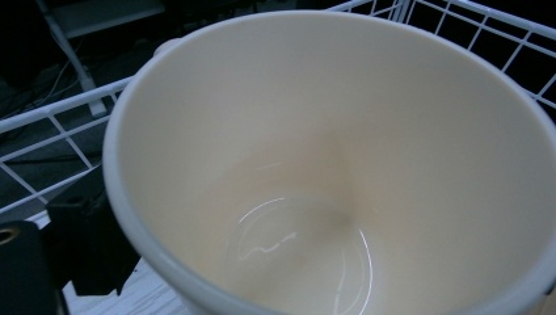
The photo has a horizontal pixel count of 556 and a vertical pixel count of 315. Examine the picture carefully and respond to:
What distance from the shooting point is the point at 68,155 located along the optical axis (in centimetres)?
137.4

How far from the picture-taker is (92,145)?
1.453 metres

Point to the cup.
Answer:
[328,163]

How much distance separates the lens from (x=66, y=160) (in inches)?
53.36

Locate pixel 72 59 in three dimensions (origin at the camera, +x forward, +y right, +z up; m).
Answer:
(1.487, -1.078, 0.514)

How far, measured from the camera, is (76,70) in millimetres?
1521

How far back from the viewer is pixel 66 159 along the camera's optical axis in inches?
53.51

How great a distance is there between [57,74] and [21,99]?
0.798 feet

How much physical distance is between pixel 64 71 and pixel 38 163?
631 mm

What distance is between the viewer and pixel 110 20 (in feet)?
5.003

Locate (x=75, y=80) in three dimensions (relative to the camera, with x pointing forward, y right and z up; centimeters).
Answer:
(161.2, -115.3, 43.6)

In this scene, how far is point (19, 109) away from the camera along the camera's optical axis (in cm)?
144.9

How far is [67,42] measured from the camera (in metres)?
1.441
